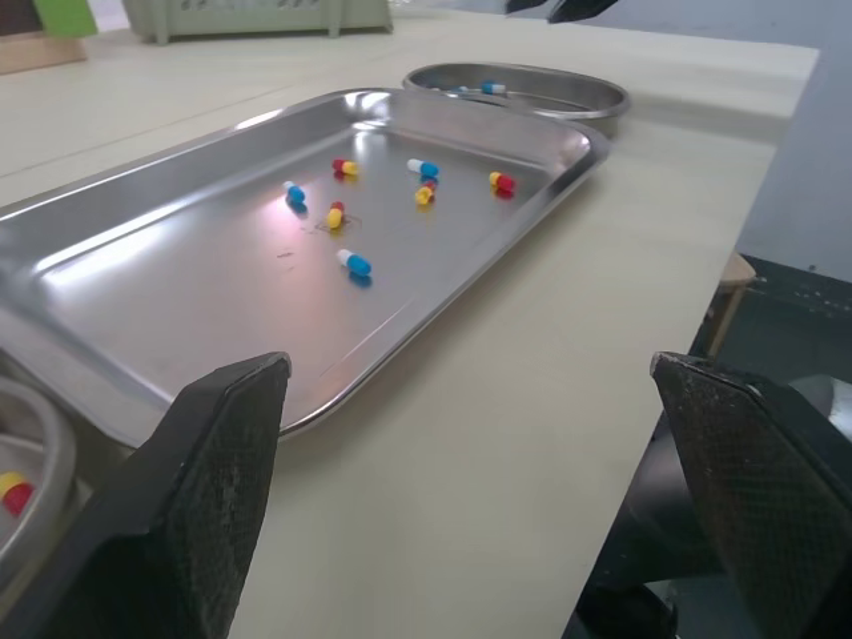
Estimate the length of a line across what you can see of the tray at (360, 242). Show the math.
Physical size: about 27.6 cm
Opposite edges: (25, 364), (605, 154)
Apparent size = sqrt((605 - 25)^2 + (364 - 154)^2) = 617 px
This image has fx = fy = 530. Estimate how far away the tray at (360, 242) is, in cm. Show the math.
Distance = focal length * physical size / apparent size = 530 * 27.6 / 617 = 23.7 cm
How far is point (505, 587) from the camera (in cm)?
12.8
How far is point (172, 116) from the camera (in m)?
0.41
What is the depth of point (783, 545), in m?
0.07
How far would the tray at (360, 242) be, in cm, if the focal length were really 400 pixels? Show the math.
Distance = focal length * physical size / apparent size = 400 * 27.6 / 617 = 17.9 cm
